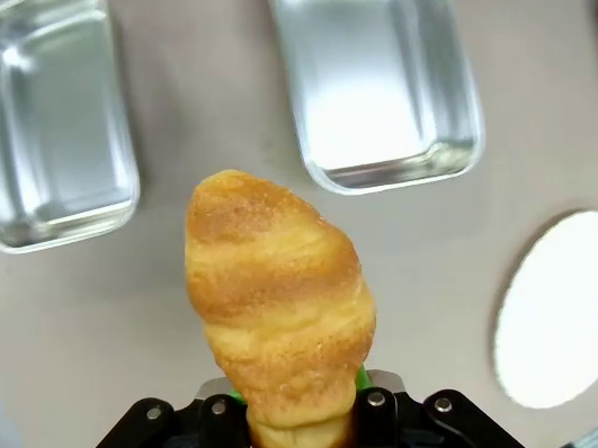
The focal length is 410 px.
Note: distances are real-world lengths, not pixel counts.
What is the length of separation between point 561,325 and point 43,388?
531 millimetres

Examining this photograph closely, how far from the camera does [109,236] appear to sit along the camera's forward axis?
0.990ft

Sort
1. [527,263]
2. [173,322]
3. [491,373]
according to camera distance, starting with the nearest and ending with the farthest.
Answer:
[173,322] < [527,263] < [491,373]

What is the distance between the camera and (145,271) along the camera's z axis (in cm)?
31.0

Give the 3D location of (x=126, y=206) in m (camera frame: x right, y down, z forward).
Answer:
(-0.123, -0.013, 0.275)

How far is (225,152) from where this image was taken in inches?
11.96

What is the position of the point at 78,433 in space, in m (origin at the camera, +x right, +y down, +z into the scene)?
(-0.217, 0.206, 0.324)

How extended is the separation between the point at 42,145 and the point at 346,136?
24.5 cm

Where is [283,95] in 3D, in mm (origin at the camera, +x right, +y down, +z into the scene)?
(-11, -99, 303)

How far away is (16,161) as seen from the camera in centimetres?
27.5

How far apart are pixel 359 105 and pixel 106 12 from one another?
20.8 centimetres

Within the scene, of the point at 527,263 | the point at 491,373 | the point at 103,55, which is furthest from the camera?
the point at 491,373

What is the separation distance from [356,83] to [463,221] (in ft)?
0.49

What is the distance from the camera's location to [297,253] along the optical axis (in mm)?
97

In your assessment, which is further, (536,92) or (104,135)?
(536,92)

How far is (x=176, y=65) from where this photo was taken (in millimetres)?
288

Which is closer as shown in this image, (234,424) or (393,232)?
(234,424)

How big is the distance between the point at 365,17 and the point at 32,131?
285mm

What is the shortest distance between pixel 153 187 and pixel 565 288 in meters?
0.41

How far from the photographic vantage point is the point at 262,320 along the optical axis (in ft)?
0.32

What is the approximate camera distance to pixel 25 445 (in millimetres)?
321

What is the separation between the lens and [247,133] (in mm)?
304

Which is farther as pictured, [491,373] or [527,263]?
[491,373]
